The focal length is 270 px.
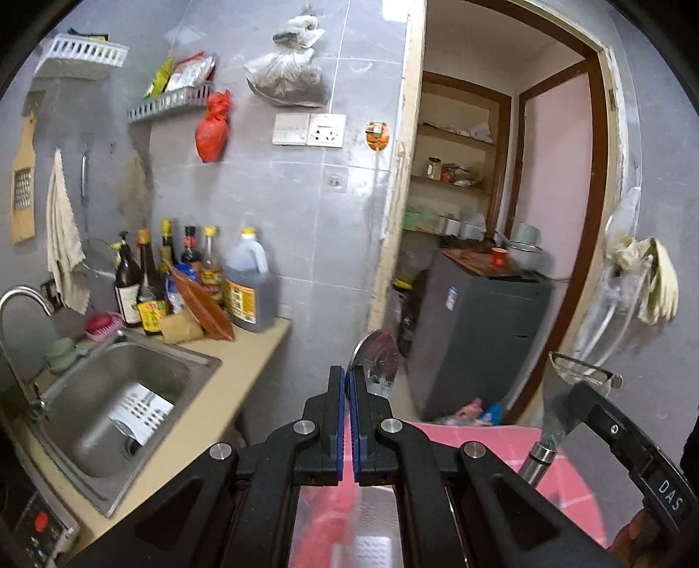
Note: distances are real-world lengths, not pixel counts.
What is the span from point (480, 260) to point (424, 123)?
1.15 metres

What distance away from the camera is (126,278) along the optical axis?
51.3 cm

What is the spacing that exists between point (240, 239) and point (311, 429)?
26.49 inches

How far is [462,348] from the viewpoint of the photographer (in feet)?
3.62

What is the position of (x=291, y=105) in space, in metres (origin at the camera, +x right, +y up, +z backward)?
(-0.123, 0.456, -0.484)

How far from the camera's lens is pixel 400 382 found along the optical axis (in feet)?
5.37

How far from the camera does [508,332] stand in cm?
106.8

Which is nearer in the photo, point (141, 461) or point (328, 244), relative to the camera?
point (141, 461)

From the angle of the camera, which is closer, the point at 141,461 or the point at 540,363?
the point at 141,461

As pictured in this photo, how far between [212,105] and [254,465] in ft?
2.38

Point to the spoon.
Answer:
(377, 362)

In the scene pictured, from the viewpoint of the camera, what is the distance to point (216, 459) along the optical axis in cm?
6.1

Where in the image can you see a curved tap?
[21, 290]

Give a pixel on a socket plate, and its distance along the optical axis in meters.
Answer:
(314,129), 0.522 meters

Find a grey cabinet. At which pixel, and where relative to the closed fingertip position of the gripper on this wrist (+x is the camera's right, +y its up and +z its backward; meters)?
(480, 332), offset (0.588, -0.085, -0.937)

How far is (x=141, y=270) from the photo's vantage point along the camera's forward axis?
0.51m

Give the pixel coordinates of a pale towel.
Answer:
(64, 245)

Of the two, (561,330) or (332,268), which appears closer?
(332,268)

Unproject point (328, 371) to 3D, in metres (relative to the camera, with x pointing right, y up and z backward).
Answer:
(-0.051, -0.199, -0.792)

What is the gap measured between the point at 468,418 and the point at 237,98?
1611 mm

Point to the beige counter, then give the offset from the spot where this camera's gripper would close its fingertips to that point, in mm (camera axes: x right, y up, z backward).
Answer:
(244, 372), offset (-207, -103, -386)

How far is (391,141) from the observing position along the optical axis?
52.7cm

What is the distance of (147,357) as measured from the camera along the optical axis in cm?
52.1
